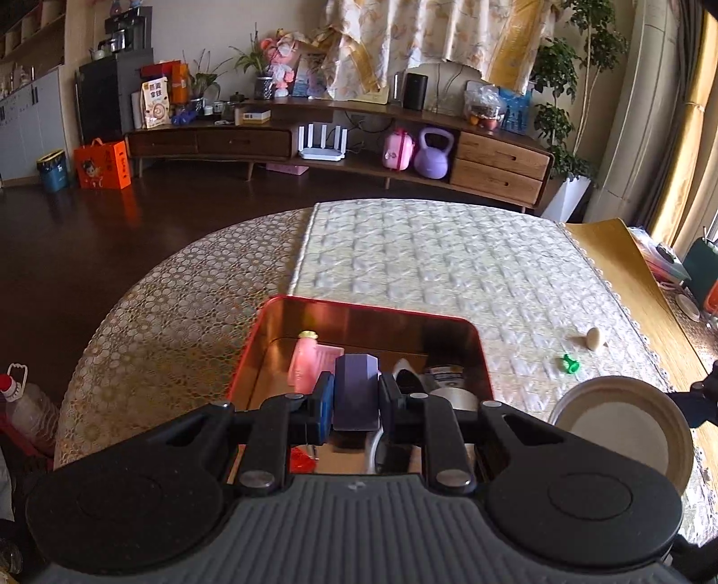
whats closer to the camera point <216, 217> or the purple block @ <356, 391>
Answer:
purple block @ <356, 391>
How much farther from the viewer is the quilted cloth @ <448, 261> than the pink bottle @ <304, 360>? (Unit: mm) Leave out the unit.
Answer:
188
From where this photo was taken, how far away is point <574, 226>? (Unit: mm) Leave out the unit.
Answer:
629
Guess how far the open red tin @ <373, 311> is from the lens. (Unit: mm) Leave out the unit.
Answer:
279
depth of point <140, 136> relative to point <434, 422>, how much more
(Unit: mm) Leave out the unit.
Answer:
1497
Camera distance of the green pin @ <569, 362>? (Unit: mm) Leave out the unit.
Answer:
322
